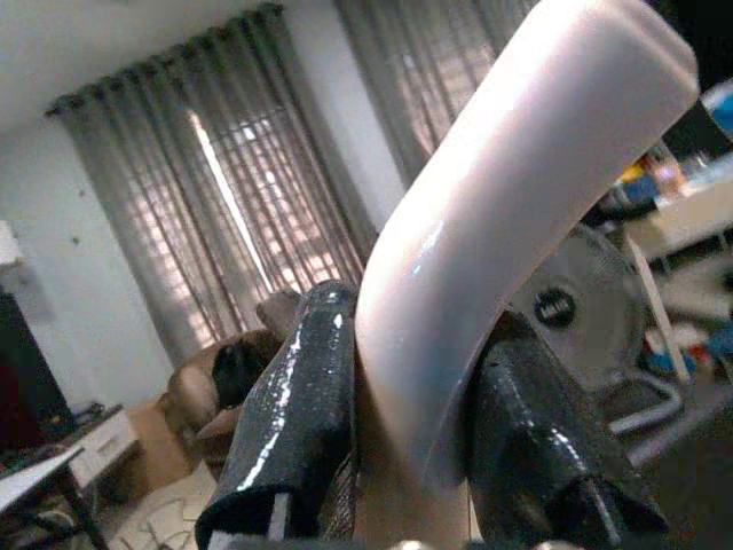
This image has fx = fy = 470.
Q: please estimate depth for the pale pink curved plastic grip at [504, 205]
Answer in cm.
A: 6.3
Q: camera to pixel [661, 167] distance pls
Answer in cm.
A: 120.0
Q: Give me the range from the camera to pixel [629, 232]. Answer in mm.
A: 1200
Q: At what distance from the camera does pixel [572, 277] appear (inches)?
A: 39.1
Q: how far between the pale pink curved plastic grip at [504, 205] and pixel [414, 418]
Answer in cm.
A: 3.3
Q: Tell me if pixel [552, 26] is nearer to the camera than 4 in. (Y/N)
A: Y
